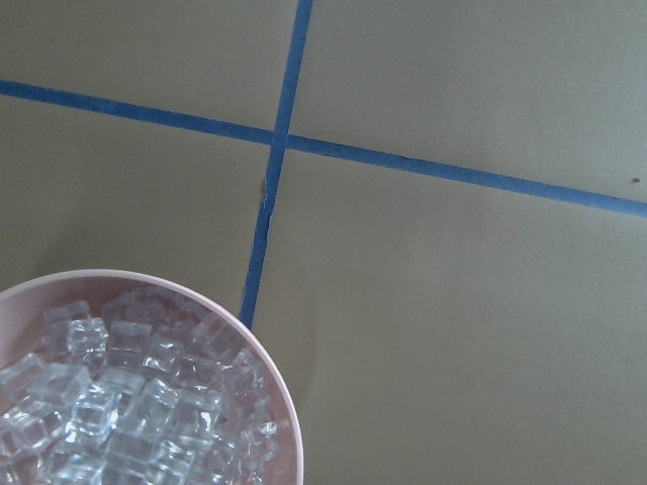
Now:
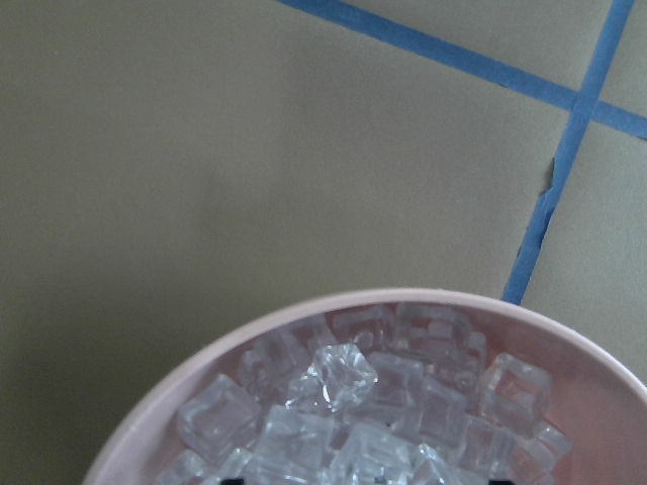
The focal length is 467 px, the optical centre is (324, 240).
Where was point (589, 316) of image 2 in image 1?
[312, 284]
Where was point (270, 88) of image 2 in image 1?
[61, 161]
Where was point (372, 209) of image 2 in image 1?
[143, 231]
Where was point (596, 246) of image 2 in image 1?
[307, 233]
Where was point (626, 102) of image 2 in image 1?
[309, 132]
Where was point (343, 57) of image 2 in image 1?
[107, 133]
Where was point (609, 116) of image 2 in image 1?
[298, 144]
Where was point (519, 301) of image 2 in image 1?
[259, 280]
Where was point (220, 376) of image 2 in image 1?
[27, 351]
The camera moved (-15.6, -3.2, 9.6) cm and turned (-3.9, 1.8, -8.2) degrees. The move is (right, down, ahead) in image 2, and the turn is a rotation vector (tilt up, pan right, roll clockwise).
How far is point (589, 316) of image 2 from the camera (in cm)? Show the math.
Match in image 1: (312, 284)
Lens distortion: small
Without the rotation = (312, 284) rotated by (3.9, -1.8, 8.2) degrees = (294, 249)
Disparity in x = 294 - 589 = -295 px
Pixels from centre = 294 - 324 = -30 px
Depth = (focal length × move right - pixels from centre × move ahead) / disparity = (467 × (-15.6) - (-30) × 9.6) / (-295) = (-7285.2 - (-288)) / (-295) = -6997.2 / (-295) = 23.7 cm
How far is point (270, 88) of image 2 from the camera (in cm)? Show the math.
Match in image 1: (61, 161)
Lens distortion: small
Without the rotation = (61, 161) rotated by (3.9, -1.8, 8.2) degrees = (54, 87)
Disparity in x = 54 - 270 = -216 px
Pixels from centre = 54 - 324 = -270 px
Depth = (focal length × move right - pixels from centre × move ahead) / disparity = (467 × (-15.6) - (-270) × 9.6) / (-216) = (-7285.2 - (-2592)) / (-216) = -4693.2 / (-216) = 21.7 cm
